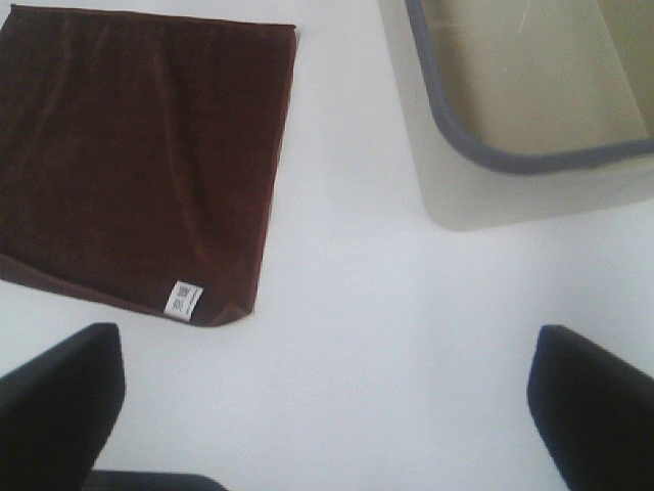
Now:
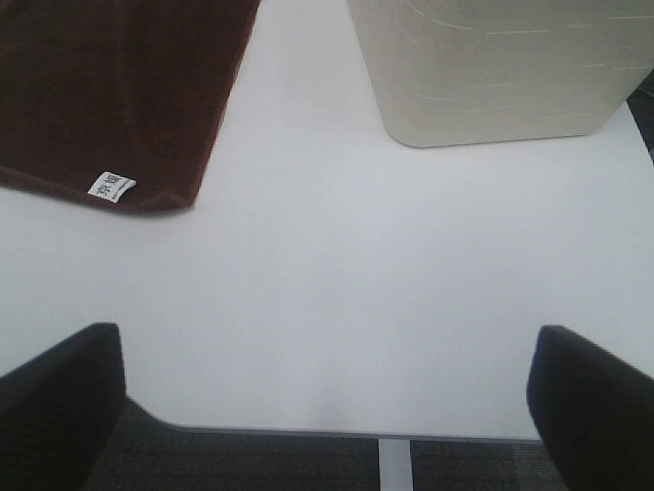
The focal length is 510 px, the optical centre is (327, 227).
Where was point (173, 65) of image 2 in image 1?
[220, 150]
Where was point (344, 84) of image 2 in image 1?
[388, 153]
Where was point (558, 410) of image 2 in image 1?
on the gripper
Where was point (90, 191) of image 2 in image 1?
[166, 310]
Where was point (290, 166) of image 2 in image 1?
[338, 262]
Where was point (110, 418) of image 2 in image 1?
on the gripper
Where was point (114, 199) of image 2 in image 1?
[187, 317]
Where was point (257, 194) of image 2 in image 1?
[309, 298]
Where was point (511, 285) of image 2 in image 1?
hidden
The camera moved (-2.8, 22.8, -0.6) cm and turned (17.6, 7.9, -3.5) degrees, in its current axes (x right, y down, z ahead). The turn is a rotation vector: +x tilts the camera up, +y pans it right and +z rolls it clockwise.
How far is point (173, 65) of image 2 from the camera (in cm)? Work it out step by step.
Same point in image 1: (220, 150)
Lens distortion: small
Corrected for the turn = (220, 150) rotated by (-17.6, -7.9, 3.5) degrees = (144, 299)
Parallax in y = 299 - 65 = 234 px
Pixels from centre = 299 - 227 = 72 px
Depth = (focal length × move down - pixels from centre × move ahead) / parallax = (510 × 22.8 - 72 × (-0.6)) / 234 = (11628 - (-43.2)) / 234 = 11671.2 / 234 = 49.9 cm
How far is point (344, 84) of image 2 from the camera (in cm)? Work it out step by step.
Same point in image 1: (388, 153)
Lens distortion: small
Corrected for the turn = (388, 153) rotated by (-17.6, -7.9, 3.5) degrees = (317, 313)
Parallax in y = 313 - 84 = 229 px
Pixels from centre = 313 - 227 = 86 px
Depth = (focal length × move down - pixels from centre × move ahead) / parallax = (510 × 22.8 - 86 × (-0.6)) / 229 = (11628 - (-51.6)) / 229 = 11679.6 / 229 = 51.0 cm
